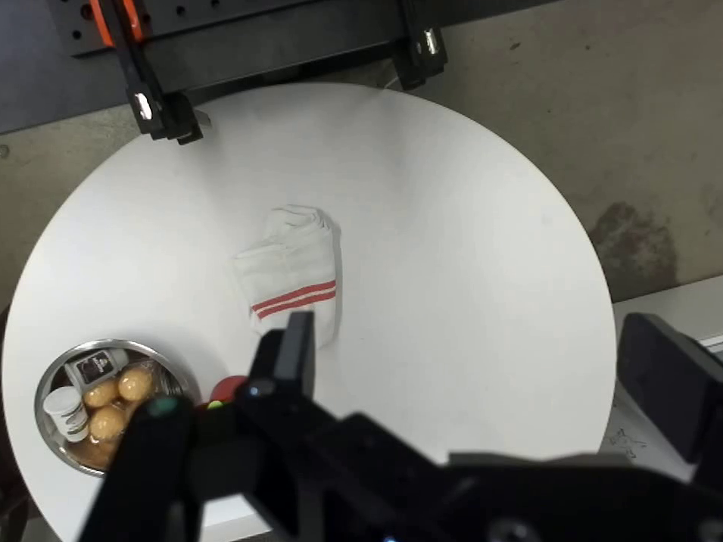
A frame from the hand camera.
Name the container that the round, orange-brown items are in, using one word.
Bowl
60 centimetres — is pixel (337,353) closer than that to the camera?
No
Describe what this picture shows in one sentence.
A round white table seen from above holds a folded white cloth with red stripes and a metal bowl of assorted items, with dark robot parts in the foreground.
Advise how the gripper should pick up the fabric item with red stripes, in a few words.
Pinch a fold gently and lift
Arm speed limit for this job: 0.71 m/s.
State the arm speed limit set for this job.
0.71 m/s
Quick one: pixel (674,251) or pixel (440,239), which is farther out from the camera?
Pixel (674,251) is more distant.
So is the worktop @ (464,248) further from the camera than 120 centimetres, would you say?
No
